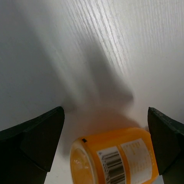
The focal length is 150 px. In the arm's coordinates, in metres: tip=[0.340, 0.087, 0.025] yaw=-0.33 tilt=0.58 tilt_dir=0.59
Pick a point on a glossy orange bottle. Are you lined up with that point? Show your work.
Glossy orange bottle: pixel (117, 157)
Where the gripper would land: (100, 104)
Offset right in the picture ≈ -0.001 m
Offset up in the picture ≈ -0.027 m
Picture right, in the arm's axes = (cos(yaw), sin(yaw)) = (cos(-0.33), sin(-0.33)) = (0.946, -0.324)
Picture up, in the arm's axes = (-sin(yaw), cos(yaw)) = (0.324, 0.946)
Move = offset right × picture right + offset up × picture up = -0.001 × (0.946, -0.324) + (-0.027) × (0.324, 0.946) = (-0.010, -0.025) m
Goal = tip + move = (0.340, 0.087) + (-0.010, -0.025) = (0.330, 0.062) m
Length of the move = √((-0.010)² + (-0.025)²) = 0.027 m
Lined up (within 0.02 m)? 0.027 ≥ 0.02, so no
